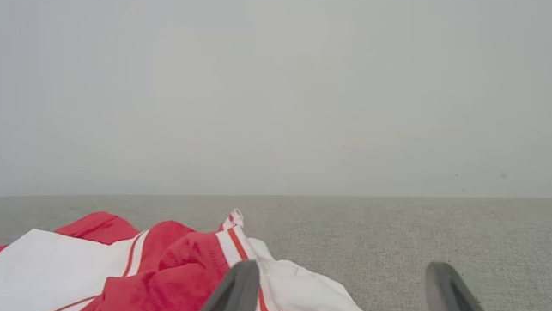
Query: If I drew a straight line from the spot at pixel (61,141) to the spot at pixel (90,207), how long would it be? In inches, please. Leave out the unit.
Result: 9.1
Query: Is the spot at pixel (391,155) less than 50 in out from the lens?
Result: Yep.
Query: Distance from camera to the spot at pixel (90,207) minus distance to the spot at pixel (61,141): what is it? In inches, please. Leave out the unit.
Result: -7.4
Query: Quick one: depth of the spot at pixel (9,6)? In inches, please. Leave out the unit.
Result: 24.4
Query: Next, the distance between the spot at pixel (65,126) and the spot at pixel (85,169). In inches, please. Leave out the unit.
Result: 2.7
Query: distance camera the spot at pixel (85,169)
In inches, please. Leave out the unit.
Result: 27.2
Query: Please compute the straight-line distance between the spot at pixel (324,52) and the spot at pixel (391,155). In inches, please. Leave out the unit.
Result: 6.6
